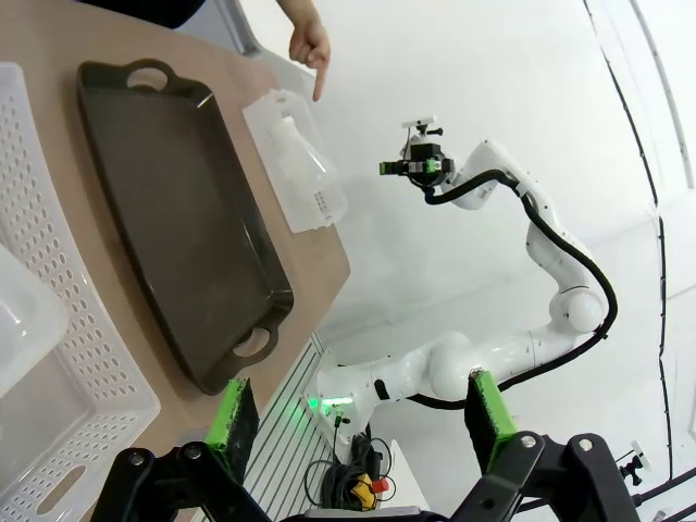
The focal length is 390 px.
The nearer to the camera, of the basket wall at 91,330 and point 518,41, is the basket wall at 91,330.
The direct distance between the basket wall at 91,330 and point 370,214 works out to 1447 mm.
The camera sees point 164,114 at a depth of 481 mm.
